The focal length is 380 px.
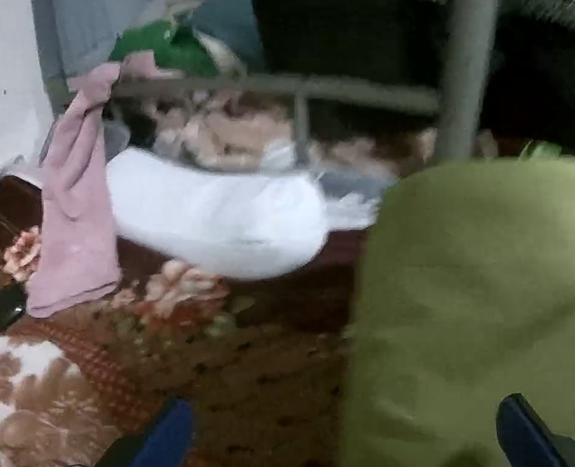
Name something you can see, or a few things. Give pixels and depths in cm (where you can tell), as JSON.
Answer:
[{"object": "white pillow", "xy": [223, 223], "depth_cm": 44.8}, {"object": "olive-green garment", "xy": [533, 345]}, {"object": "floral blanket", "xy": [3, 412]}, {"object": "pink cloth", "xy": [77, 223], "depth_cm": 51.7}]

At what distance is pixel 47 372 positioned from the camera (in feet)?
1.226

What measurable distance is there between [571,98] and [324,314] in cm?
44.2

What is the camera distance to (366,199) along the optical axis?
1.565 ft

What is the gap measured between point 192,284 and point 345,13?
0.401 metres

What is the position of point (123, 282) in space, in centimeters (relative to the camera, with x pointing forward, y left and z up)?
(46.3, 21.8, -5.6)

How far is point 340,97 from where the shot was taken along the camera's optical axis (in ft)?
1.609

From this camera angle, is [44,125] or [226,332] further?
[44,125]

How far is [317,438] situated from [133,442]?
0.245 m

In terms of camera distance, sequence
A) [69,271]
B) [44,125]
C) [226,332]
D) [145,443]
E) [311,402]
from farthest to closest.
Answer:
[44,125]
[69,271]
[226,332]
[311,402]
[145,443]

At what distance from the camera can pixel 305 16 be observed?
0.465m

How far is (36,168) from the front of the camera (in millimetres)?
578

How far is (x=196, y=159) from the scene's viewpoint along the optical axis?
560 mm

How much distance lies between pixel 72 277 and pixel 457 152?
0.552 m

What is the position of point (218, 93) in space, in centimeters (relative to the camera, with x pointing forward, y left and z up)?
(57.6, 11.6, 22.9)

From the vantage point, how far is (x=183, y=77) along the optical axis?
0.586m

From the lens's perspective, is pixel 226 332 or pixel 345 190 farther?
pixel 345 190

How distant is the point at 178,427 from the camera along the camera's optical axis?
0.096 m
